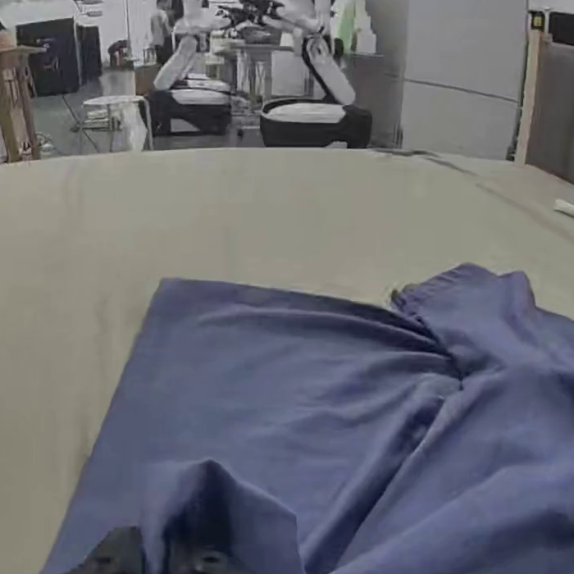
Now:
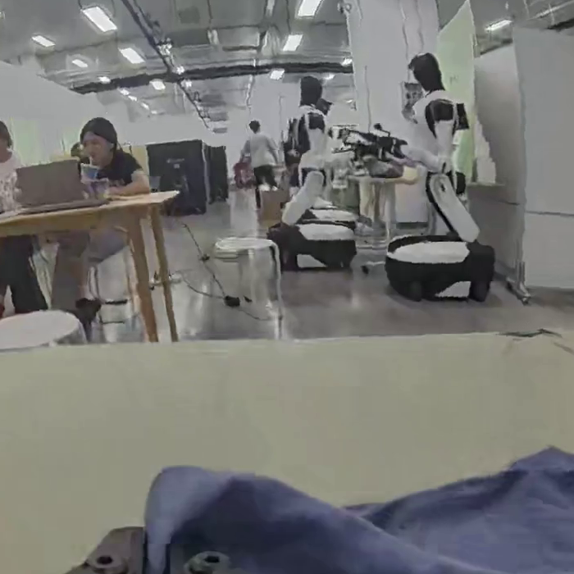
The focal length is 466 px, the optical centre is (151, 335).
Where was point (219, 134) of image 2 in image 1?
[92, 16]
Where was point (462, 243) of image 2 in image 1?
[339, 106]
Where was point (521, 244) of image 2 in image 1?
[399, 112]
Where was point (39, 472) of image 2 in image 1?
out of view
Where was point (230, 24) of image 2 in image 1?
out of view
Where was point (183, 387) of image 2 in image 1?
[40, 187]
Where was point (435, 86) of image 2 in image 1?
out of view
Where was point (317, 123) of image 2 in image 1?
out of view
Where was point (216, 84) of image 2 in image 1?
out of view
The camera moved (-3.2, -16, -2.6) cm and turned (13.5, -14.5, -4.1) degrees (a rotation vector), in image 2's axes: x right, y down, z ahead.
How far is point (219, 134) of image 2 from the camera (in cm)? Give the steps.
In image 1: (92, 16)
Lens distortion: too large to triangulate
Depth by eye ≈ 817.3 cm
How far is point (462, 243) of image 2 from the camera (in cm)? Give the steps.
In image 1: (339, 106)
Lens distortion: too large to triangulate
Depth by eye ≈ 245.4 cm
